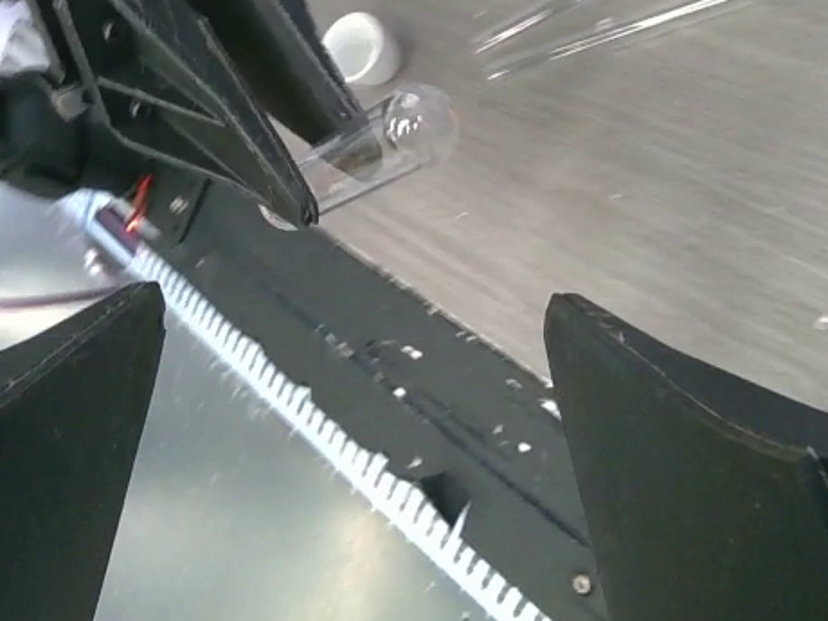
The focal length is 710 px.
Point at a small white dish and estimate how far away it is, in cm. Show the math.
Location: (359, 44)
Edge pixels: (343, 16), (384, 84)
Apparent span = sqrt((384 - 343)**2 + (84 - 16)**2) = 79 px
Actual span ~ 5.0 cm
Depth = focal length * actual span / apparent span = 710 * 5.0 / 79 = 44.9 cm
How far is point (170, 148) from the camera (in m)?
0.22
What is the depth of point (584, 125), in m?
0.39
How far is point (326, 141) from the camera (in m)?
0.19
